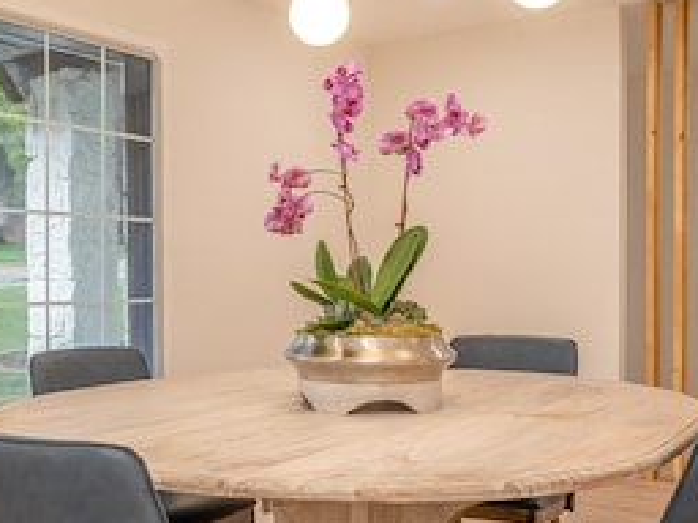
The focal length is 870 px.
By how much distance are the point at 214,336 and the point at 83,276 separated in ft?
2.52

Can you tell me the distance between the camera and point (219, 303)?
160 inches

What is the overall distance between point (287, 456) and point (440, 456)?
0.81 ft

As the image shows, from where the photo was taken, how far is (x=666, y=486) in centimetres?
435

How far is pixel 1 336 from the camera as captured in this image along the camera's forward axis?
3129mm

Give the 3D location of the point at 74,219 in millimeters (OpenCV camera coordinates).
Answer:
(-1110, -169, 3429)

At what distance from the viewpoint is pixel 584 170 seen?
4553 millimetres

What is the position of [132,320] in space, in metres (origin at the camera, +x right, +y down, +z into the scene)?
(-0.95, 0.26, 3.71)

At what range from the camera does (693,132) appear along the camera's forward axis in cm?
568

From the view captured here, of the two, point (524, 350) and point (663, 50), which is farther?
point (663, 50)

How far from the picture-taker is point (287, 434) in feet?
5.24

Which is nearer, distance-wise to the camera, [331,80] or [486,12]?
[331,80]

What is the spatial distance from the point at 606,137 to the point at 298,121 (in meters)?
1.54

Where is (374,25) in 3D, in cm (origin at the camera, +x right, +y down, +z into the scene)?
(12, -125, 475)

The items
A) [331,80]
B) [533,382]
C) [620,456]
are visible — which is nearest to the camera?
[620,456]

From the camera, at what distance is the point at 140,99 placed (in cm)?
373

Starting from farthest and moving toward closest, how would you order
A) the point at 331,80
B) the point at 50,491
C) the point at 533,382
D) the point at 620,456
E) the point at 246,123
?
1. the point at 246,123
2. the point at 533,382
3. the point at 331,80
4. the point at 620,456
5. the point at 50,491

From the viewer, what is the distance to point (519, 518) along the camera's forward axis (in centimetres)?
238

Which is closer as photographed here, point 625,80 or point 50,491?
point 50,491

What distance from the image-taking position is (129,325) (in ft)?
12.1

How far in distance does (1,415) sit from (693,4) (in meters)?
3.91

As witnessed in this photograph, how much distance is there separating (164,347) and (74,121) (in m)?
1.02

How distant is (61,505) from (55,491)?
2 centimetres
